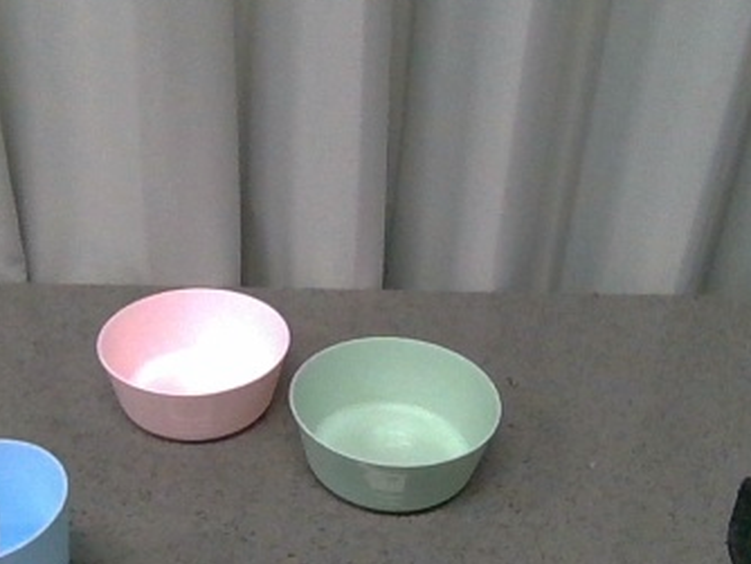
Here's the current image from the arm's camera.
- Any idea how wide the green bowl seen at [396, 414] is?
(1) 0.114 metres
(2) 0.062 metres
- 1
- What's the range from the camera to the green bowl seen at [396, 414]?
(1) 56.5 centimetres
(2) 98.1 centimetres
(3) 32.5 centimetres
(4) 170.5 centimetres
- 1
